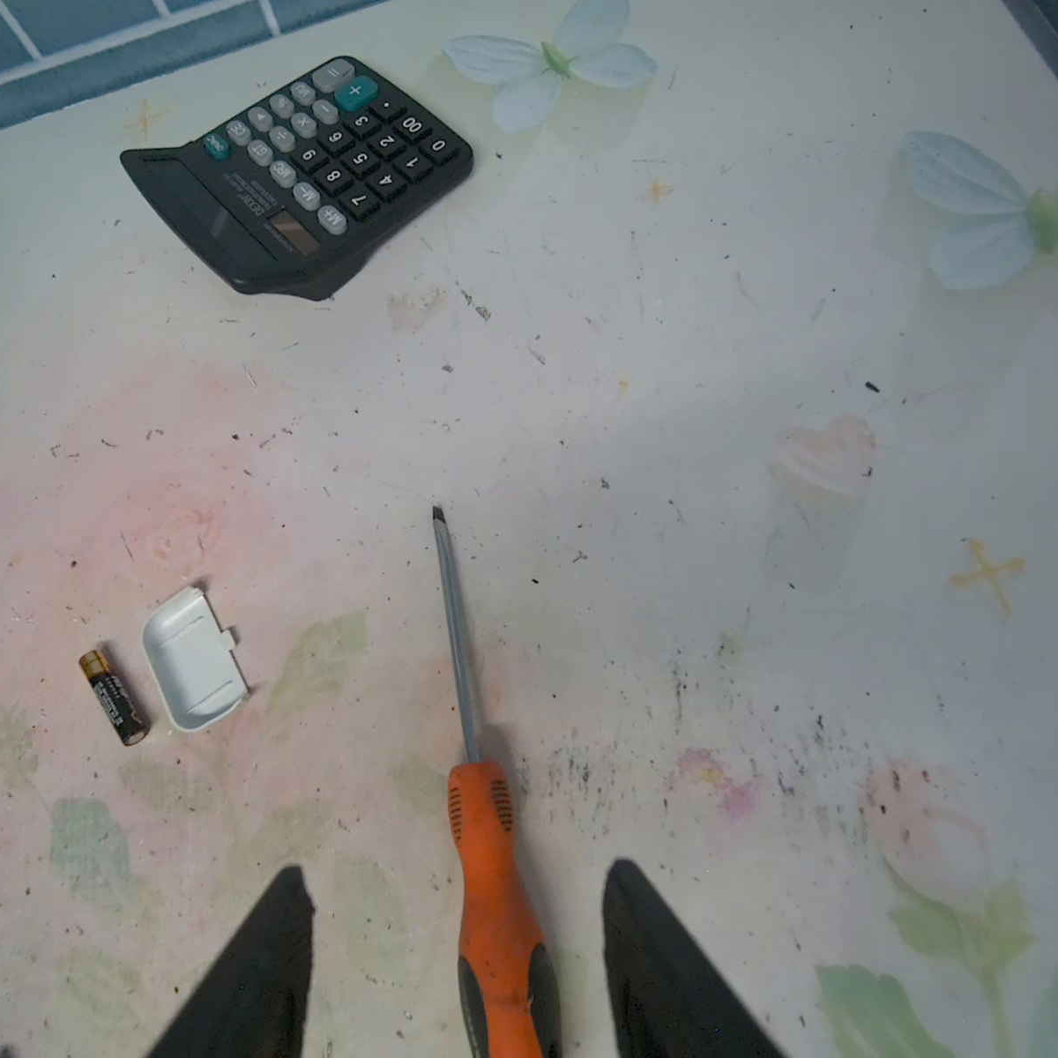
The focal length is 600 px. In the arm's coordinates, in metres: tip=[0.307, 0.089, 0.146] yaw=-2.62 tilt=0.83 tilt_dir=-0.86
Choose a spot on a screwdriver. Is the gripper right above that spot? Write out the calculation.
Screwdriver: pixel (489, 852)
Going straight down, the gripper lands at: (512, 835)
Offset right in the picture ≈ -0.008 m
Offset up in the picture ≈ -0.004 m
Picture right, in the arm's axes = (cos(yaw), sin(yaw)) = (cos(-2.62), sin(-2.62)) = (-0.867, -0.498)
Picture up, in the arm's axes = (-sin(yaw), cos(yaw)) = (0.498, -0.867)
Move = offset right · picture right + offset up · picture up = -0.008 · (-0.867, -0.498) + (-0.004) · (0.498, -0.867) = (0.005, 0.007) m
Target = tip + move = (0.307, 0.089) + (0.005, 0.007) = (0.312, 0.096) m
Length of the move = √(0.005² + 0.007²) = 0.009 m
Lined up (within 0.02 m)? 0.009 < 0.02, so yes
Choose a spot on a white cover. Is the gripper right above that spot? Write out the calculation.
White cover: pixel (192, 673)
Going straight down, the gripper lands at: (512, 835)
Offset right in the picture ≈ -0.137 m
Offset up in the picture ≈ 0.059 m
Picture right, in the arm's axes = (cos(yaw), sin(yaw)) = (cos(-2.62), sin(-2.62)) = (-0.867, -0.498)
Picture up, in the arm's axes = (-sin(yaw), cos(yaw)) = (0.498, -0.867)
Move = offset right · picture right + offset up · picture up = -0.137 · (-0.867, -0.498) + 0.059 · (0.498, -0.867) = (0.148, 0.017) m
Target = tip + move = (0.307, 0.089) + (0.148, 0.017) = (0.455, 0.106) m
Length of the move = √(0.148² + 0.017²) = 0.149 m
Lined up (within 0.02 m)? 0.149 ≥ 0.02, so no
